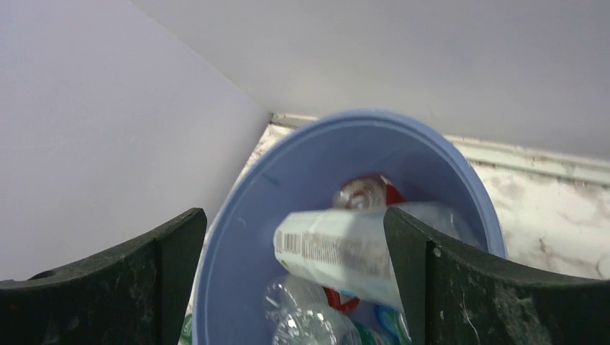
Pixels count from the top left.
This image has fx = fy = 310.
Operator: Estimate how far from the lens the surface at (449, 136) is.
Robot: About 50 cm.
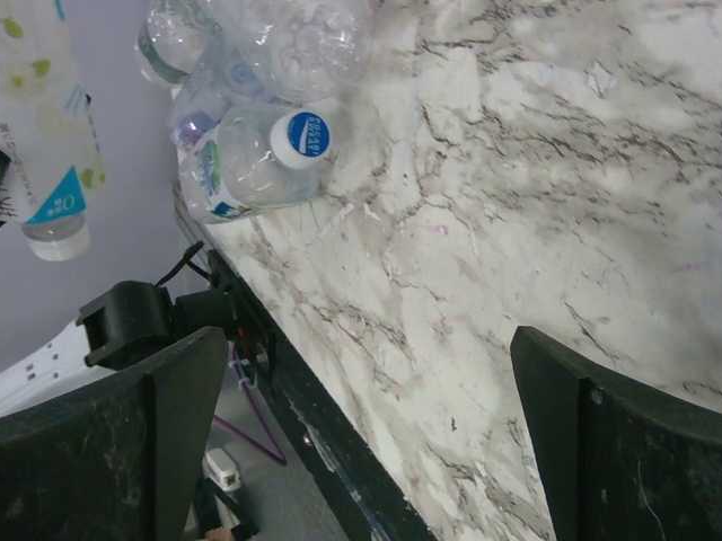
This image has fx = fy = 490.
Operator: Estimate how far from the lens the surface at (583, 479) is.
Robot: About 9 cm.
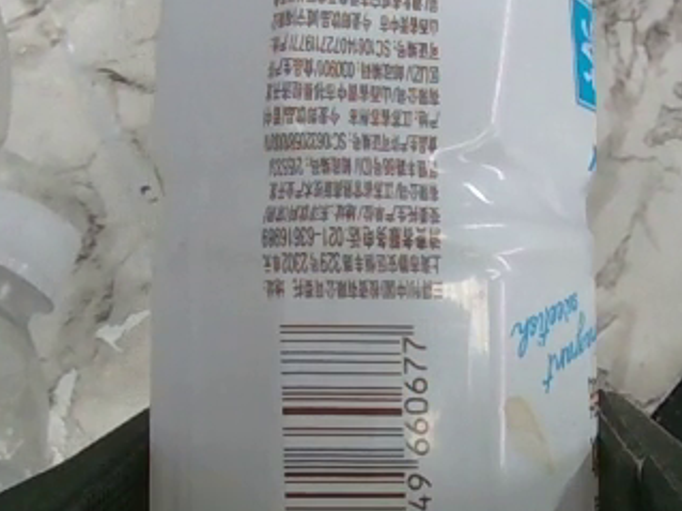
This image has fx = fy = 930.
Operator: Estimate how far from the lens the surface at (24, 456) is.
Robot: About 21 cm.
